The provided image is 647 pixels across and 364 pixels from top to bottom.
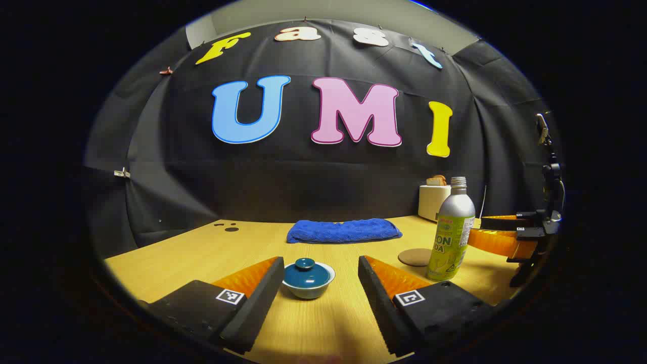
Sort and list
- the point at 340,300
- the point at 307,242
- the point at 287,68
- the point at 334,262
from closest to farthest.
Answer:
the point at 340,300, the point at 334,262, the point at 307,242, the point at 287,68

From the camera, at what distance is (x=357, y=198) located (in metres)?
0.604

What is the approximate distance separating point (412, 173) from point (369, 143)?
0.234 metres

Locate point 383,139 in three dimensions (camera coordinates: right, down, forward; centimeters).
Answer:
(22.2, -19.7, 55.2)

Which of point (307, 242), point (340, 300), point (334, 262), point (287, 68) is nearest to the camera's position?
point (340, 300)

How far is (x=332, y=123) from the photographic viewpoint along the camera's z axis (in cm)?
54.0

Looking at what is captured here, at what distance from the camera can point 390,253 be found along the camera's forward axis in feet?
1.044

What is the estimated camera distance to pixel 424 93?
1.765ft

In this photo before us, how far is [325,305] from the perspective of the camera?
160 mm

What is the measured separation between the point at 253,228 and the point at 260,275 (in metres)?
0.496

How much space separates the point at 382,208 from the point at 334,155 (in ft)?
1.008

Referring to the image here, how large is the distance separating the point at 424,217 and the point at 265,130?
0.750 m

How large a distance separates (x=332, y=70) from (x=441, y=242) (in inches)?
28.86

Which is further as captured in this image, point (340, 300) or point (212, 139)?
point (212, 139)

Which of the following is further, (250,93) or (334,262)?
(250,93)

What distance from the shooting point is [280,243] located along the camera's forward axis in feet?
1.340

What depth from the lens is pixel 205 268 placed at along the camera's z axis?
21.4cm

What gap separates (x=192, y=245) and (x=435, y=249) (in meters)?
0.557

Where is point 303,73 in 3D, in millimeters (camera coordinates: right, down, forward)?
(-83, -523, 505)

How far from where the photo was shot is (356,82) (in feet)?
1.712

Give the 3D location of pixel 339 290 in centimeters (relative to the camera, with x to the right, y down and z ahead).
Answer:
(2.3, 18.0, 19.5)

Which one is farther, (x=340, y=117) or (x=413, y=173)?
(x=413, y=173)

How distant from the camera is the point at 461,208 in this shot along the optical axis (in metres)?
0.155
